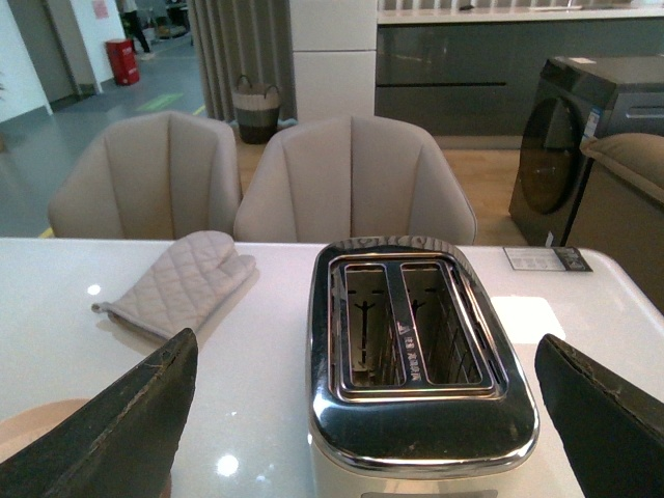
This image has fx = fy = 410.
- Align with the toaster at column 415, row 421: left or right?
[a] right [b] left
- [a]
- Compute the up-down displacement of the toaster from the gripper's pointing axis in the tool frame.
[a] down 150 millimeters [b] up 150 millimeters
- [a]
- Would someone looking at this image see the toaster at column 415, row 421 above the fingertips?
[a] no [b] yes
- [a]
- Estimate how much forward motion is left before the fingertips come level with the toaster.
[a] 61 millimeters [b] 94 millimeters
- [b]
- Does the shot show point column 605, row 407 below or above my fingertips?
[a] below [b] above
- [a]
